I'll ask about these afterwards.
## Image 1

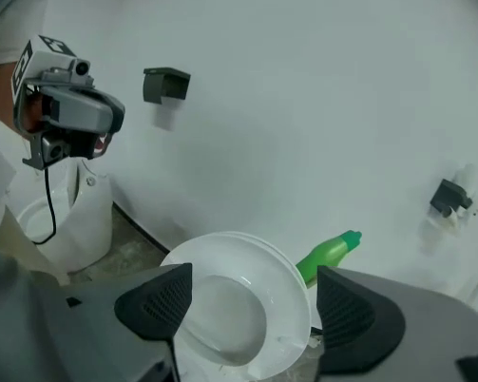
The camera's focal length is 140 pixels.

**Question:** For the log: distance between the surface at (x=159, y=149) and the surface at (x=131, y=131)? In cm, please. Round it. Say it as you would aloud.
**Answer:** twenty-nine centimetres

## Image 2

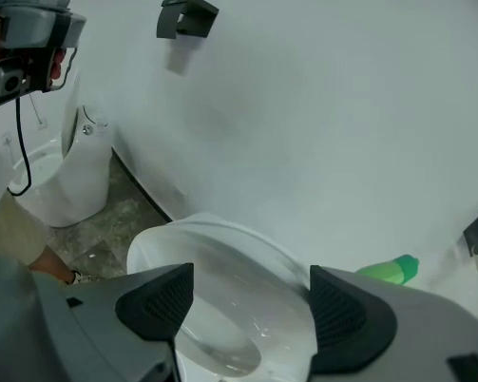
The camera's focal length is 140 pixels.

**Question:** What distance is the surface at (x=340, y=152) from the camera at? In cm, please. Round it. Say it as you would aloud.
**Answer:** twenty-eight centimetres

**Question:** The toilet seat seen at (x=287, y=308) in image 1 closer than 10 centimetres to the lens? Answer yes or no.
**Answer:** no

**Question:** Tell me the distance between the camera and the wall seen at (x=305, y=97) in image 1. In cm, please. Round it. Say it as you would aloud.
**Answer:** thirty-five centimetres

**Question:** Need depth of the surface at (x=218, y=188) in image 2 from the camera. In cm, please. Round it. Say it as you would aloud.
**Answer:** fifty-four centimetres

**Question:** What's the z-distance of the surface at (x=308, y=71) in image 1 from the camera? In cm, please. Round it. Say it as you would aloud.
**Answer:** thirty-two centimetres

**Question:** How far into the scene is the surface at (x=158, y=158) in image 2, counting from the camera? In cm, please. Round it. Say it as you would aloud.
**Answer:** sixty-nine centimetres

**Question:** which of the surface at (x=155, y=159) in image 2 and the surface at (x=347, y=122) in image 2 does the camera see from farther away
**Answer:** the surface at (x=155, y=159) in image 2

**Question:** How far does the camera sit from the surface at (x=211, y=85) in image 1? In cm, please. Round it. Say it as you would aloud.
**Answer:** forty-five centimetres

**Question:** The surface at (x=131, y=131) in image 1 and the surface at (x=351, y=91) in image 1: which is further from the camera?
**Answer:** the surface at (x=131, y=131) in image 1

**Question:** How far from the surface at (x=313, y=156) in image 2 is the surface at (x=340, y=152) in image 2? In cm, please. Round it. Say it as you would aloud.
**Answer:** seven centimetres

